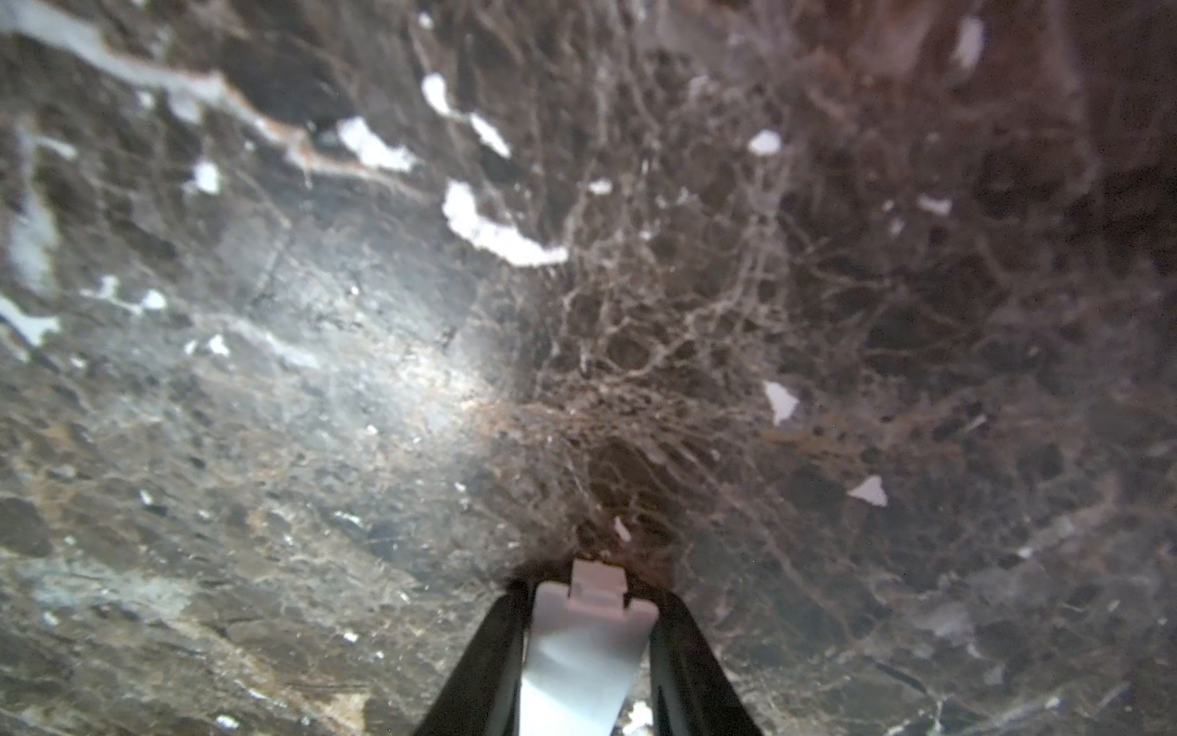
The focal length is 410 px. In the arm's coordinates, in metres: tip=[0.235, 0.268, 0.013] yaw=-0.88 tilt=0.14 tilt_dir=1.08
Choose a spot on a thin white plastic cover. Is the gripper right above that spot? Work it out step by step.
Thin white plastic cover: pixel (580, 663)
Spot straight below the gripper: (579, 617)
Offset right in the picture ≈ 0.000 m
Offset up in the picture ≈ -0.004 m
Picture right, in the arm's axes = (cos(yaw), sin(yaw)) = (cos(-0.88), sin(-0.88)) = (0.637, -0.771)
Picture up, in the arm's axes = (-sin(yaw), cos(yaw)) = (0.771, 0.637)
Move = offset right × picture right + offset up × picture up = 0.000 × (0.637, -0.771) + (-0.004) × (0.771, 0.637) = (-0.003, -0.003) m
Target = tip + move = (0.235, 0.268) + (-0.003, -0.003) = (0.232, 0.265) m
Distance to move = √((-0.003)² + (-0.003)²) = 0.004 m
Lined up (within 0.02 m)? 0.004 < 0.02, so yes
